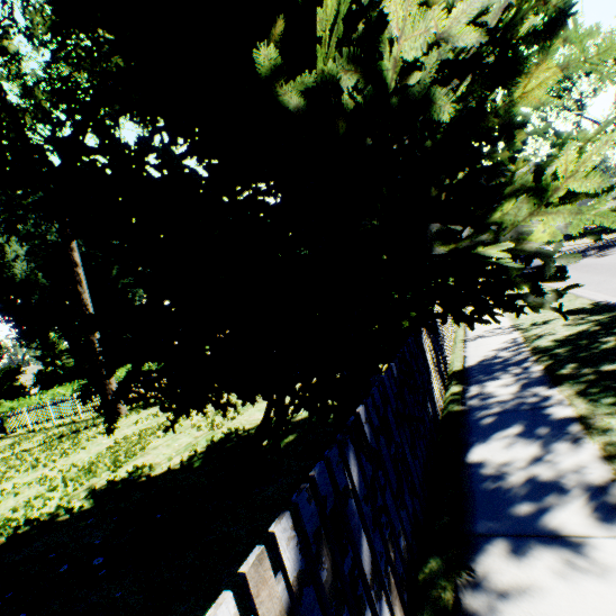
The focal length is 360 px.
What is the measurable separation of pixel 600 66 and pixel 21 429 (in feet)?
95.1

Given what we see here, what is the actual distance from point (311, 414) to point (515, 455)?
2.00 m

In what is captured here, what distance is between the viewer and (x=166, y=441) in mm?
8421

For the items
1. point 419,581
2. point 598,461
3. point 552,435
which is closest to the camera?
point 419,581

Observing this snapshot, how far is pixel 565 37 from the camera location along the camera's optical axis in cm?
394

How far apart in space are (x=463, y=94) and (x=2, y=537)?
27.7ft

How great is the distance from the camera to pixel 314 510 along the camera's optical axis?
5.06ft

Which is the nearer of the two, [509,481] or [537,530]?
[537,530]

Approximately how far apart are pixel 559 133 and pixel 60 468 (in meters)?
12.0

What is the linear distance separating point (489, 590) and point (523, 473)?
1329 millimetres

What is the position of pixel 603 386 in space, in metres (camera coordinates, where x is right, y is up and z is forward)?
(3.56, -0.96, 4.38)

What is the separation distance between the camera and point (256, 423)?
766 cm

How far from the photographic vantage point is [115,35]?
2584 millimetres

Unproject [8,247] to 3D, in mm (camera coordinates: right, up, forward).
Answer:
(-25717, 5054, 30628)

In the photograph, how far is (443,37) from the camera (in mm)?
2547

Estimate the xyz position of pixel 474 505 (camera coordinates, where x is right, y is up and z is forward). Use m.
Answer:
(1.37, -1.63, 2.90)

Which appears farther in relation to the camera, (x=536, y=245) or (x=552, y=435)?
(x=552, y=435)

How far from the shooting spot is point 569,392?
4465 millimetres

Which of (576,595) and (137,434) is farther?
(137,434)

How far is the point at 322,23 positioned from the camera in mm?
2116

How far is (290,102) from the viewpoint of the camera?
8.84 feet

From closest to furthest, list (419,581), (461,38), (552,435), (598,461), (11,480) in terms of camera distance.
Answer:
(419,581) < (461,38) < (598,461) < (552,435) < (11,480)

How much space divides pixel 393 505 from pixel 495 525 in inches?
33.6
